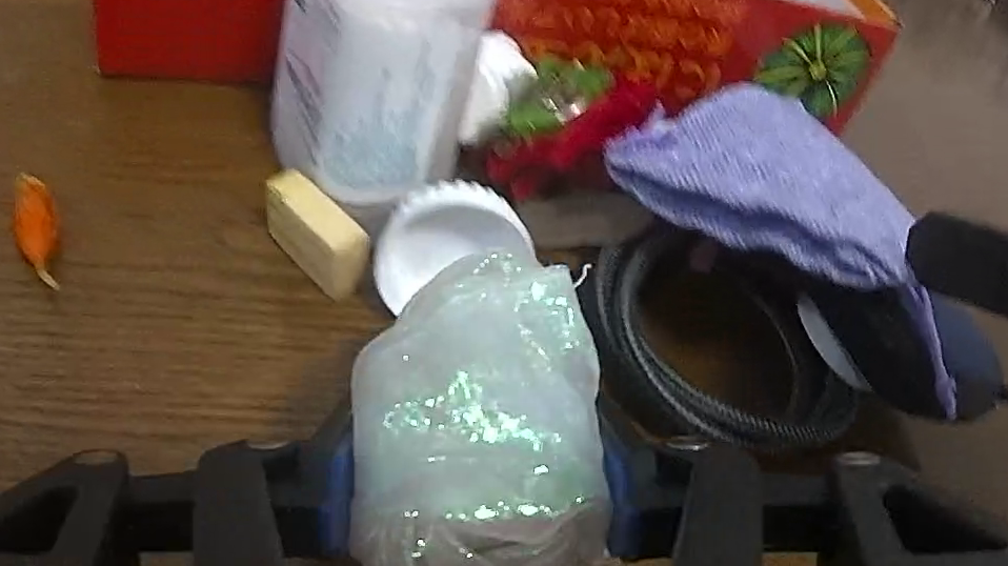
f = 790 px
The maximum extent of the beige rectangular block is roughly 3.8 centimeters.
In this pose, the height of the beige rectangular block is 2.4 centimeters.
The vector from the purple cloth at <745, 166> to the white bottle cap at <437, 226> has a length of 9.0 centimeters.
